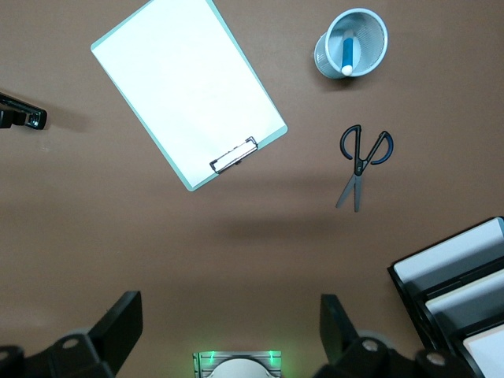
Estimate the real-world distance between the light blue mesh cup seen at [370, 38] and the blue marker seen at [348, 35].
approximately 46 millimetres
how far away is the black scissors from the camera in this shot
approximately 569 millimetres
